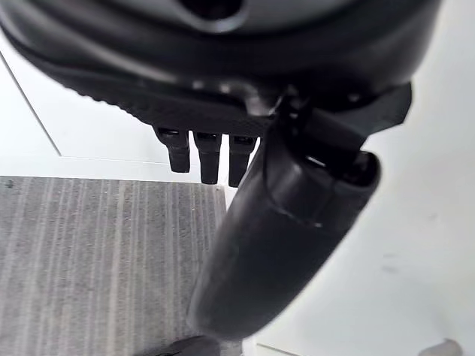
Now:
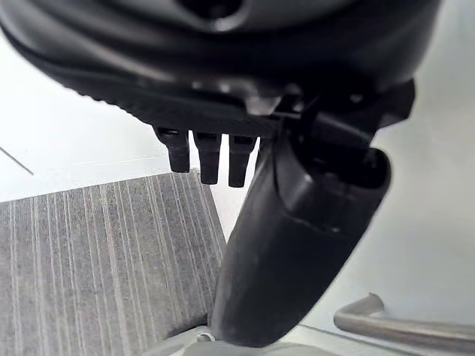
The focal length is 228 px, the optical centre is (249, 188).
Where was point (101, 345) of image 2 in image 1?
[83, 349]
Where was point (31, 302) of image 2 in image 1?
[21, 286]
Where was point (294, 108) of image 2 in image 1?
on the gripper
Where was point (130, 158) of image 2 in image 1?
[157, 159]
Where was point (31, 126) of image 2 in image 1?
[79, 108]
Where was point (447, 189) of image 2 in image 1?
out of view
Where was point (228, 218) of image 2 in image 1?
hidden
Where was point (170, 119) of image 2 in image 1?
on the gripper
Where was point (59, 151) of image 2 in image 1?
[95, 138]
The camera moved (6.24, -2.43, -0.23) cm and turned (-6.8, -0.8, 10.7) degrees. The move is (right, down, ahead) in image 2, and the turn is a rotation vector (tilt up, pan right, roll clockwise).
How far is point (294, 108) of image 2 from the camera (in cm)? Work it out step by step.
In image 1: it moves with the camera, so can't triangulate
Estimated depth ≈ 5.3 cm
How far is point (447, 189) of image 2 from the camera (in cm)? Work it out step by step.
In image 1: out of view, so can't triangulate
Estimated depth ≈ 8.9 cm
